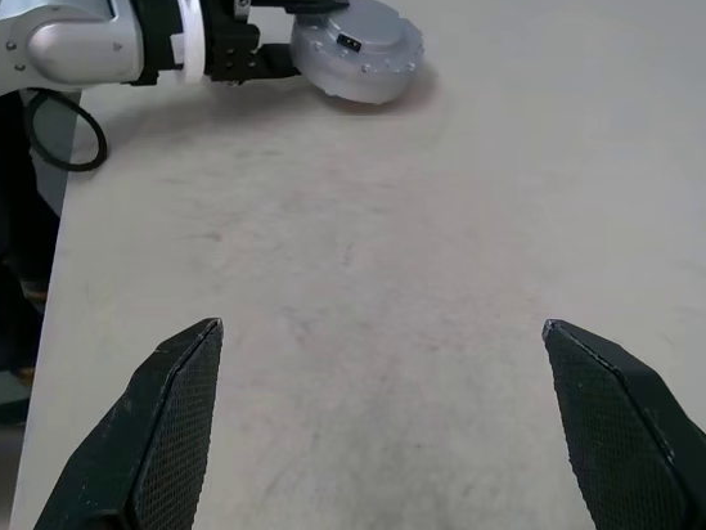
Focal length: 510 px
Range to the lid near (x=367, y=26)? (Unit: metres) 0.327
Measure the straight-line distance from the lid near (x=367, y=26) to the spot at pixel (x=395, y=407). (Unit: metres) 0.242
Determine whether the spot at pixel (x=653, y=402) is positioned at a distance of less than 0.11 m from the camera. Return a boolean. true
how far apart the spot at pixel (x=207, y=125) and the spot at pixel (x=201, y=135)
(Unit: metres) 0.012
Where along the depth axis is the spot at pixel (x=85, y=367), counting from the camera? (Unit: metres) 0.222
